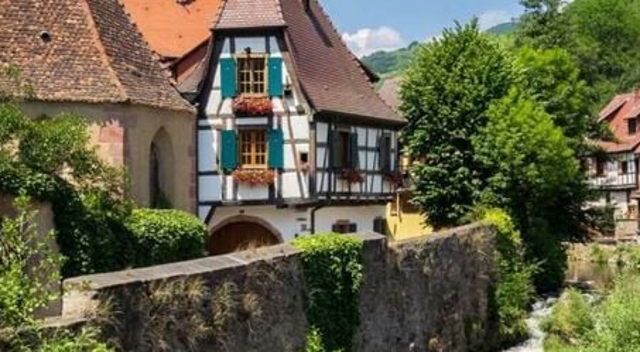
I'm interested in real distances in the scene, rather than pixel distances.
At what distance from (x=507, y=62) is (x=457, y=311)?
1507 centimetres

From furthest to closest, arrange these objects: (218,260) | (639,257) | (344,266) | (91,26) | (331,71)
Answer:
(639,257), (331,71), (91,26), (344,266), (218,260)

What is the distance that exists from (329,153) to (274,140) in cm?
182

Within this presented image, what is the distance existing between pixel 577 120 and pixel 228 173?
16727 mm

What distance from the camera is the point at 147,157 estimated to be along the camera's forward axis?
2143 cm

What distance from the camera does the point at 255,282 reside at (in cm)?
1261

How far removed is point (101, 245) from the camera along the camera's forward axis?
16.8m

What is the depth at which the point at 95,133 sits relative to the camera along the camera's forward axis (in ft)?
65.2

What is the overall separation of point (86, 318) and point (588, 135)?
38541 mm

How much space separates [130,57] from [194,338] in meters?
11.3

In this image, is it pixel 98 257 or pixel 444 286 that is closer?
pixel 98 257

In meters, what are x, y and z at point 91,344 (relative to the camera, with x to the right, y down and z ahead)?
(-1.95, 1.43, 8.40)

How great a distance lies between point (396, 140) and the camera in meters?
33.9

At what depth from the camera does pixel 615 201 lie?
69285 mm

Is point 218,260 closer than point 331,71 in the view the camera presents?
Yes

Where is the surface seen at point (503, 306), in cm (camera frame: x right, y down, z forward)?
(506, 358, 2680)

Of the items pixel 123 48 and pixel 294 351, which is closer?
pixel 294 351

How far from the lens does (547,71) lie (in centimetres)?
3894

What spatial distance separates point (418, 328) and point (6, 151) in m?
8.53

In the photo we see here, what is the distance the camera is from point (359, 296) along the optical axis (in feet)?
53.0

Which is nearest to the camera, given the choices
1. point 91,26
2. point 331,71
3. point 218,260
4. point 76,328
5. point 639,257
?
point 76,328

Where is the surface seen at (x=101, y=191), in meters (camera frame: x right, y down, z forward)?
(-3.96, 0.28, 17.72)

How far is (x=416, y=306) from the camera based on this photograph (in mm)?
19271
